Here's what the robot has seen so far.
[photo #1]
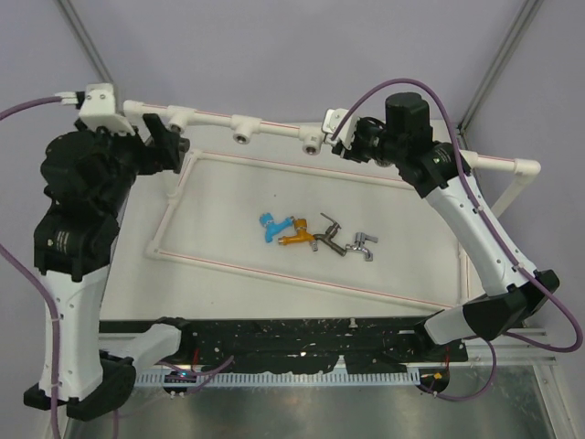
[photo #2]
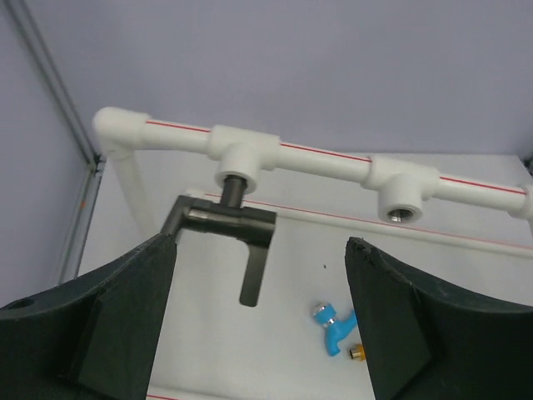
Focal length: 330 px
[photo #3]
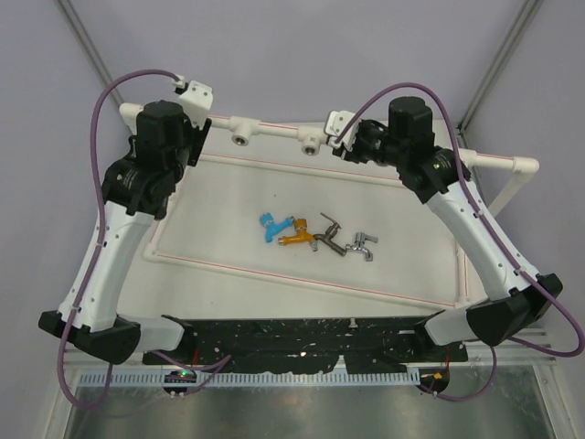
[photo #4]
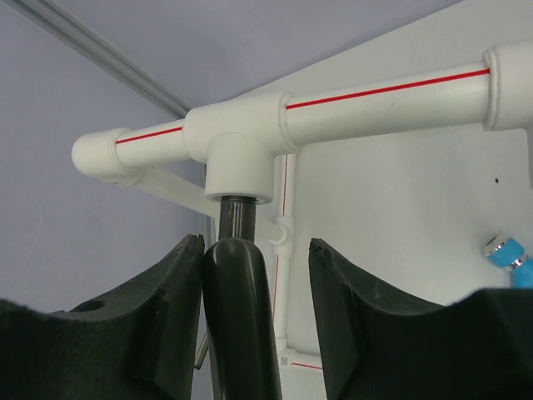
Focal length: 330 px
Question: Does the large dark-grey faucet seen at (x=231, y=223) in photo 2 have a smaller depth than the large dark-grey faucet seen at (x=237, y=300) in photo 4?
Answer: Nope.

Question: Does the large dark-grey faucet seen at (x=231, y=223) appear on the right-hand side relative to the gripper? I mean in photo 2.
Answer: Nope.

